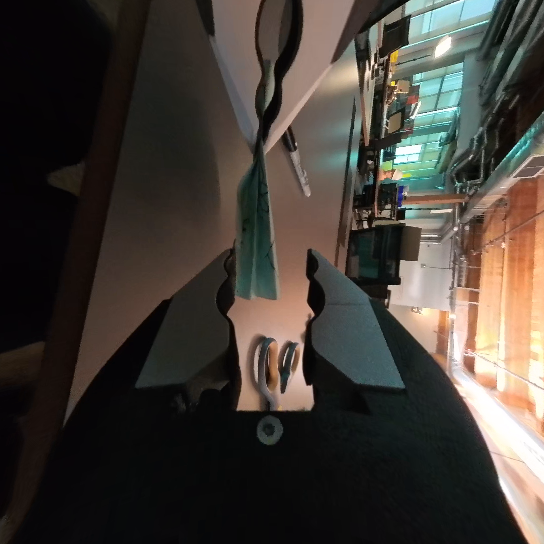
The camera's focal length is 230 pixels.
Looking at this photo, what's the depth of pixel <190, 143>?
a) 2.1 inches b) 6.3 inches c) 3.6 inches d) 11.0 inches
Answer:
b
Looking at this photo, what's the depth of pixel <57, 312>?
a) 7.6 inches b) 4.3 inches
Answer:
b
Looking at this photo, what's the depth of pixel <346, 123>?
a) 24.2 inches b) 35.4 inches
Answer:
a
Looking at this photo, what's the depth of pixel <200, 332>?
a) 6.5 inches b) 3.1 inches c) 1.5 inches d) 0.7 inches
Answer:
b
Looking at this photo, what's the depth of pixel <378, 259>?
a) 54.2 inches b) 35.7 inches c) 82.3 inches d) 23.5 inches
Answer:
a
